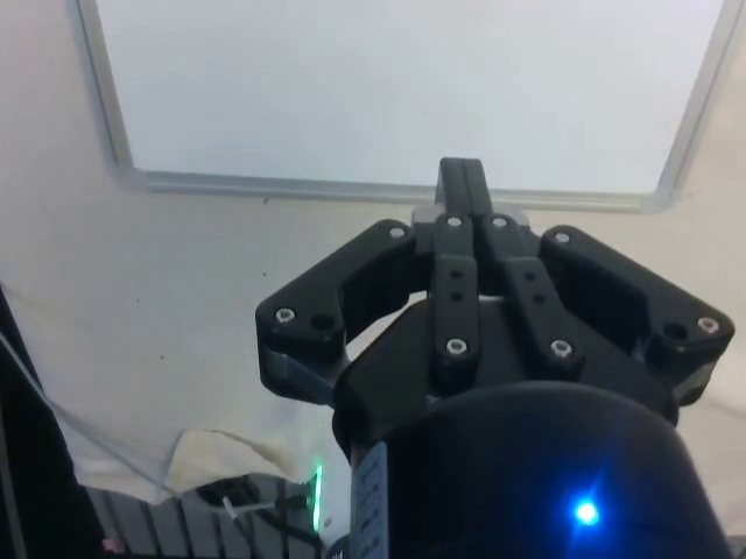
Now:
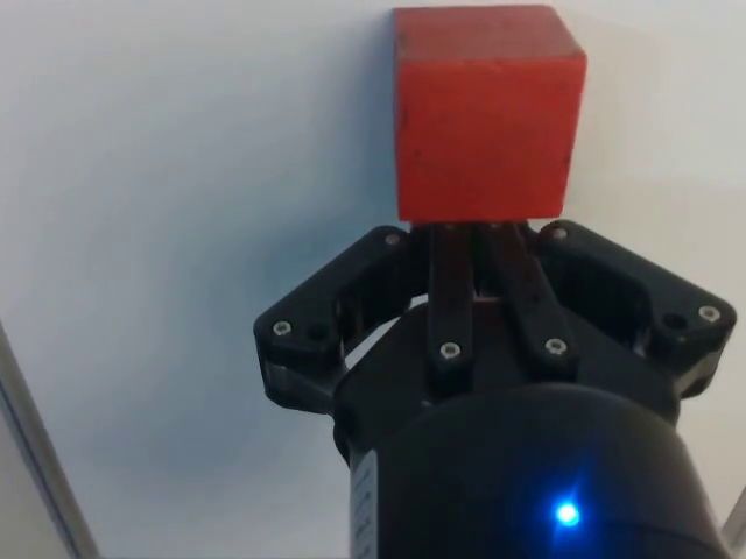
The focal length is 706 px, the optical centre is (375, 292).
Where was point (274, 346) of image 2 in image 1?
moved
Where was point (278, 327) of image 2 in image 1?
moved
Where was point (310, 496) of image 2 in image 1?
[310, 97]
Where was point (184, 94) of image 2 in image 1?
out of view
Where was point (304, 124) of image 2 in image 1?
out of view
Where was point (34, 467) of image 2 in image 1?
[79, 32]
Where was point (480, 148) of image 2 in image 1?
out of view
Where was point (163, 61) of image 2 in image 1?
out of view
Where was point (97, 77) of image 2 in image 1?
out of view
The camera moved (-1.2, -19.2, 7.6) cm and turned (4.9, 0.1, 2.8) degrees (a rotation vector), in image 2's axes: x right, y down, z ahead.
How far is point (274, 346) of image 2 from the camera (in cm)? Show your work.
In image 1: it moved, so can't triangulate
Depth by eye ≈ 15.8 cm
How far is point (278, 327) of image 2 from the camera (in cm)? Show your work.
In image 1: it moved, so can't triangulate
Depth by eye ≈ 16.4 cm
